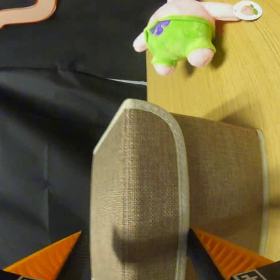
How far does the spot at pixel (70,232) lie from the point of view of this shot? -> 30.1 inches
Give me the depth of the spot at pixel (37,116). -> 34.7 inches
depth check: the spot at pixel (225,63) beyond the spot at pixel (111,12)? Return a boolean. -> False
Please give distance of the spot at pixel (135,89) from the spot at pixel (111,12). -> 21.2 inches
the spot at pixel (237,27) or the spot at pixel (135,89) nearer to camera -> The spot at pixel (237,27)
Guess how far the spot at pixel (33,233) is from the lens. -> 28.0 inches
